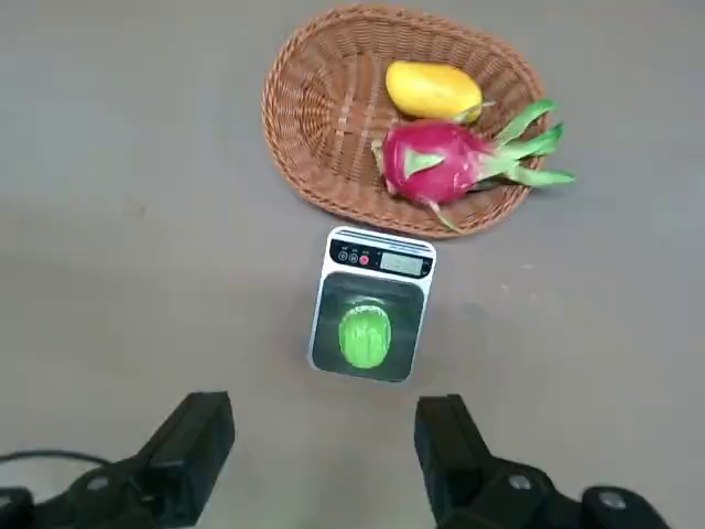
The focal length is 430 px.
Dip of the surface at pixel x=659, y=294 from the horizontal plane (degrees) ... 0°
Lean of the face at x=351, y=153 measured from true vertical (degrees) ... 86°
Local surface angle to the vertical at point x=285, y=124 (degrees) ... 22°
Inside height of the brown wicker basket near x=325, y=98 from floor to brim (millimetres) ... 58 mm
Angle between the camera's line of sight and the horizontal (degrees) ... 82°
